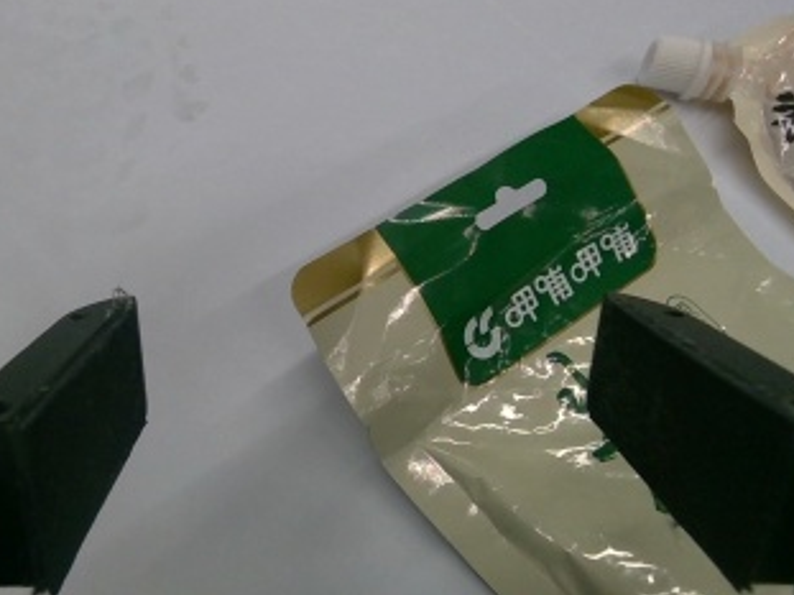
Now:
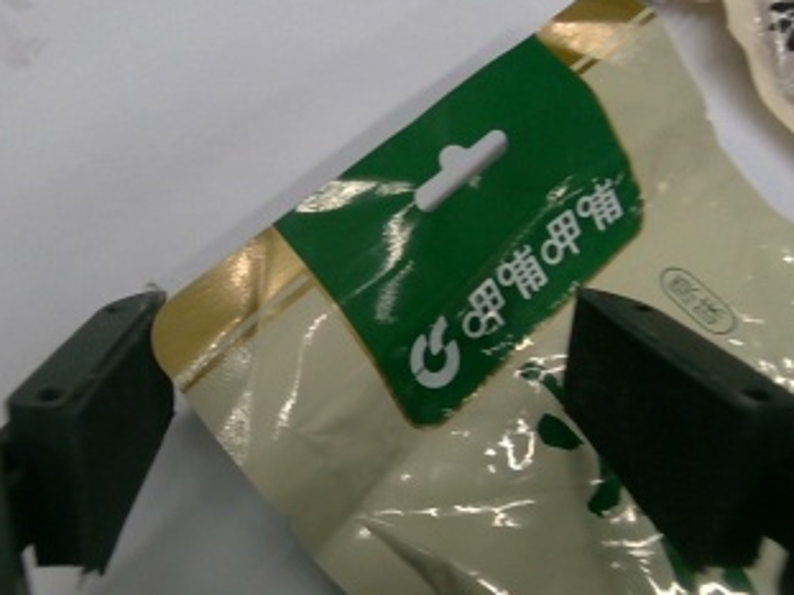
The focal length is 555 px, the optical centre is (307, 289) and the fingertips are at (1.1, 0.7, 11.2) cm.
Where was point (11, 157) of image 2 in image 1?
[179, 181]
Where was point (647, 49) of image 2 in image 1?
[662, 131]
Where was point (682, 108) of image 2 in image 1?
[690, 176]
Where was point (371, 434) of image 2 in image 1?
[432, 383]
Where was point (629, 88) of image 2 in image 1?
[646, 158]
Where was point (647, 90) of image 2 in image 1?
[661, 161]
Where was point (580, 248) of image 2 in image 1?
[601, 273]
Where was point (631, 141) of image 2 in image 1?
[647, 197]
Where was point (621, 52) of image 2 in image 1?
[640, 132]
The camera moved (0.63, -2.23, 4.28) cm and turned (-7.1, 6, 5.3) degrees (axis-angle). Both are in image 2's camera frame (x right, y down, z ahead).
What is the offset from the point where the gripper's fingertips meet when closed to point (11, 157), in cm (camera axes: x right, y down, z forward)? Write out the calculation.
Match in image 1: (179, 181)
Lens distortion: small
With the camera's turn undone = (179, 181) rotated by (7.1, -6, -5.3) degrees = (97, 119)
Shift in x = 97 - 11 = 86 px
Pixels from centre = 97 - 307 = -210 px
Depth = (focal length * move right - pixels from centre * move ahead) / shift = (555 * 0.63 - (-210) * 4.28) / 86 = (349.65 - (-898.8)) / 86 = 1248.45 / 86 = 14.5 cm
Right of the camera = (x - centre x) * depth / focal length = (11 - 307) * 14.5 / 555 = -7.7 cm
Down from the camera = (y - centre y) * depth / focal length = (157 - 289) * 14.5 / 555 = -3.4 cm
Offset = (right, down, depth) - fingertips = (-7.7, -3.4, 14.5) - (1.1, 0.7, 11.2) = (-8.8, -4.1, 3.3) cm
Between the fingers? no
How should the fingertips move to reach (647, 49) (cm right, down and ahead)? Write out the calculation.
Match in image 1: (662, 131)
Lens distortion: small
With the camera's turn undone = (662, 131) rotated by (7.1, -6, -5.3) degrees = (580, 36)
Shift in x = 580 - 647 = -67 px
Pixels from centre = 580 - 307 = 273 px
Depth = (focal length * move right - pixels from centre * move ahead) / shift = (555 * 0.63 - 273 * 4.28) / (-67) = (349.65 - 1168.44) / (-67) = -818.79 / (-67) = 12.2 cm
Right of the camera = (x - centre x) * depth / focal length = (647 - 307) * 12.2 / 555 = 7.5 cm
Down from the camera = (y - centre y) * depth / focal length = (49 - 289) * 12.2 / 555 = -5.3 cm
Offset = (right, down, depth) - fingertips = (7.5, -5.3, 12.2) - (1.1, 0.7, 11.2) = (6.4, -6.0, 1.0) cm
Between the fingers? no
